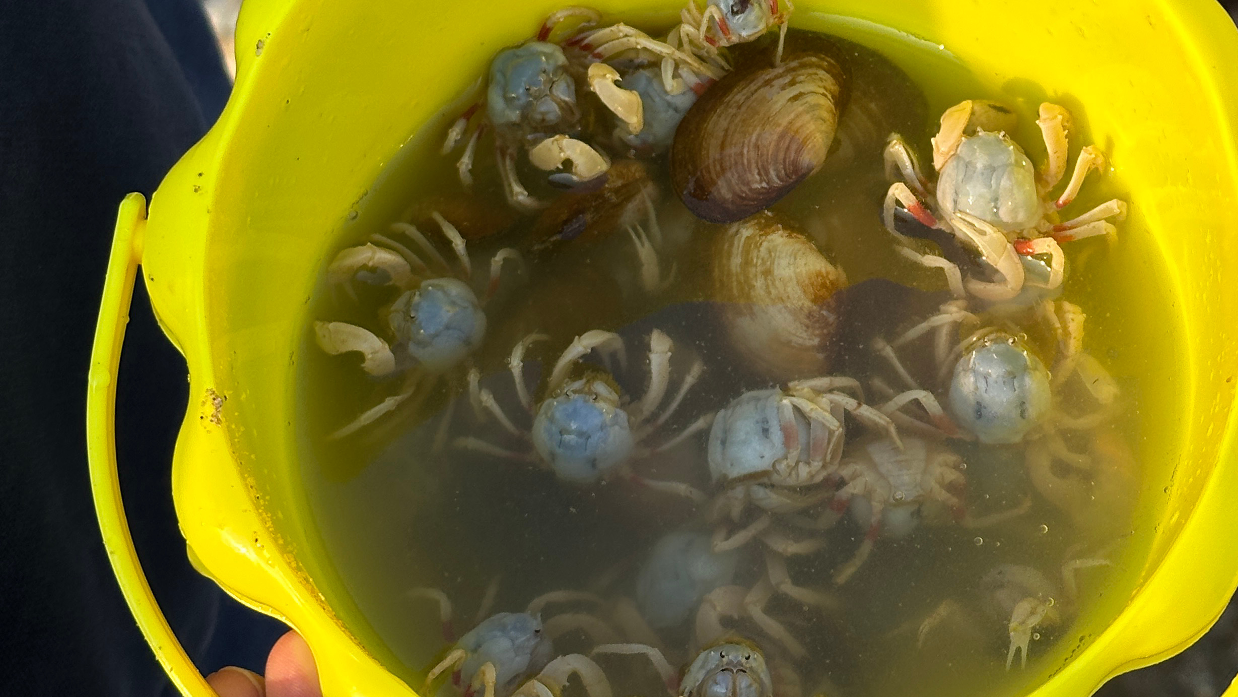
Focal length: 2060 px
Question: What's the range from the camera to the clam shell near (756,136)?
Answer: I'd say 33.3 centimetres.

